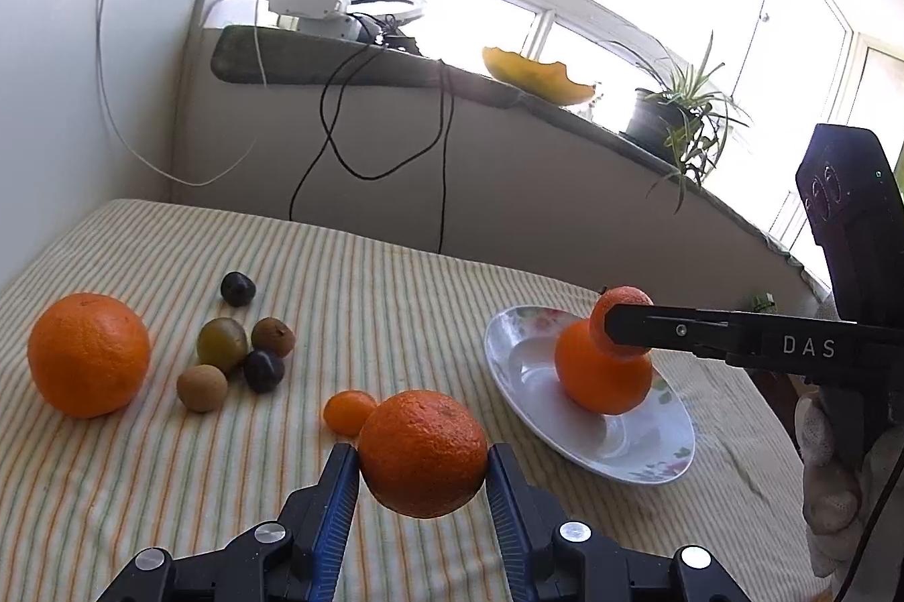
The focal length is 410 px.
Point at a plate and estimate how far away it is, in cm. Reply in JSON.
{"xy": [518, 373], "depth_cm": 28.4}
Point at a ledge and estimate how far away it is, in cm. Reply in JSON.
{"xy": [364, 71], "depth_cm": 43.2}
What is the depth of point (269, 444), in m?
0.19
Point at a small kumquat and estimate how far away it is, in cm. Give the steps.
Location: (347, 409)
Endpoints: (333, 433), (360, 391)
Apparent span = √((360 − 333)² + (433 − 391)²) = 50 px
Real span ≈ 2.6 cm
Distance = focal length × real span / apparent span = 410 × 2.6 / 50 = 21.3 cm
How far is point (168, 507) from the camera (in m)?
0.15
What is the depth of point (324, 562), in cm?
7.4
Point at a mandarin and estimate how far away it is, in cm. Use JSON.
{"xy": [422, 453], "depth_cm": 10.5}
